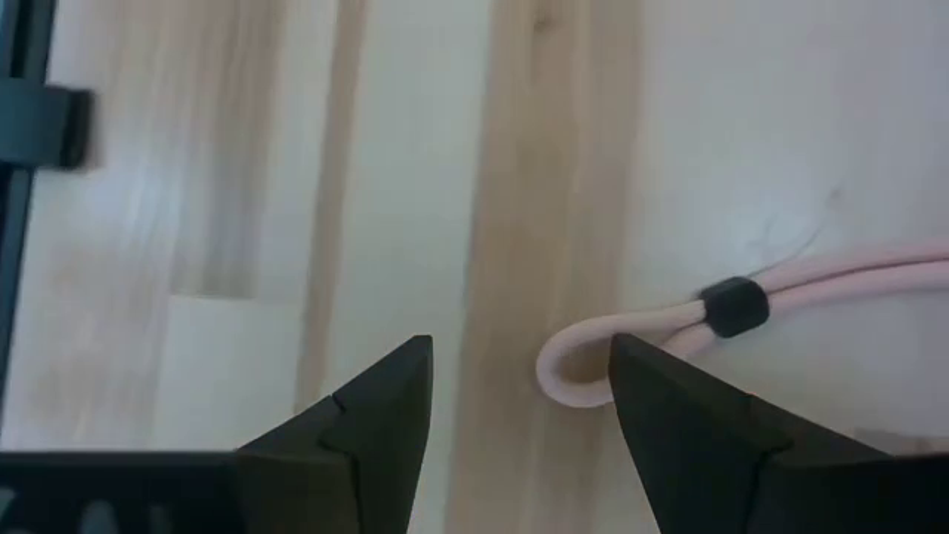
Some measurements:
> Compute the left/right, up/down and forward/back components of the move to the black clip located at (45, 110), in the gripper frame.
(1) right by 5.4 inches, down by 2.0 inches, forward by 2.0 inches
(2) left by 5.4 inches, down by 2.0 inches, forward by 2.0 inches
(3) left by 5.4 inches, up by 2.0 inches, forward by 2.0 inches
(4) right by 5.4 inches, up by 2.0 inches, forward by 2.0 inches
3
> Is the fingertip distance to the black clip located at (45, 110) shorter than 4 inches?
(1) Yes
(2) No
2
